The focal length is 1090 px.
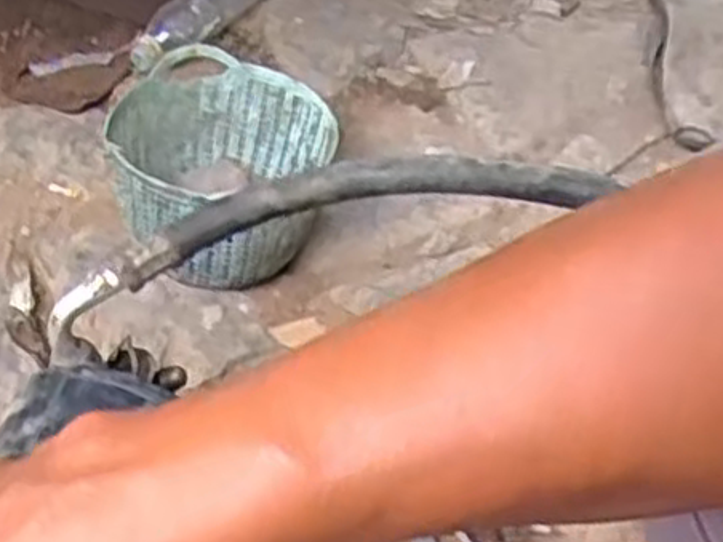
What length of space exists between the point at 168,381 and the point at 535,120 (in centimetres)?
59.9

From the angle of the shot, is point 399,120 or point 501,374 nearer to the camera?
point 501,374

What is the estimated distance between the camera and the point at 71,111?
104.9 cm

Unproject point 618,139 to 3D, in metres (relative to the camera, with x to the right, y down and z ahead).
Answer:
(0.252, -0.129, 1.097)

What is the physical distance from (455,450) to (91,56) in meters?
0.923

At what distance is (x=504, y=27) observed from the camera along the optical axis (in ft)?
3.888

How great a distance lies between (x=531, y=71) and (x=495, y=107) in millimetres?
76

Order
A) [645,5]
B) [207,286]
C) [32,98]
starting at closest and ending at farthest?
[207,286] → [32,98] → [645,5]

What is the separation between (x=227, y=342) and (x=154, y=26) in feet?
1.214

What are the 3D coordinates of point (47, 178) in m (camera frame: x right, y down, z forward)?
(-0.296, -0.087, 1.006)

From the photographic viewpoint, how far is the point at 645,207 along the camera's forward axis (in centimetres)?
27.0

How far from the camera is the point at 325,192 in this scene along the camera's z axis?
611mm

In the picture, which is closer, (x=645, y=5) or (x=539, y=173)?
(x=539, y=173)

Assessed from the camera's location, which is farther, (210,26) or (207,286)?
(210,26)

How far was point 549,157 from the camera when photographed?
3.591 feet

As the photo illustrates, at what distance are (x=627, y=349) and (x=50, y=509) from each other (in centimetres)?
14.5

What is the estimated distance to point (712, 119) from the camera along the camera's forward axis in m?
1.083

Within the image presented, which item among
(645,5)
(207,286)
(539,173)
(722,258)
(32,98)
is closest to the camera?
(722,258)

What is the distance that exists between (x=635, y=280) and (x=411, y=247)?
0.735 m

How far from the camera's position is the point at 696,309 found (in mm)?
257

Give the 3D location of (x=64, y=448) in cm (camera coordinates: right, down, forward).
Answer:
(-7.7, 4.6, 27.6)

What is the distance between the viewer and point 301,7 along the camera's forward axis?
117.2cm

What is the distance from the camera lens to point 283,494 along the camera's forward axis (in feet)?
0.852
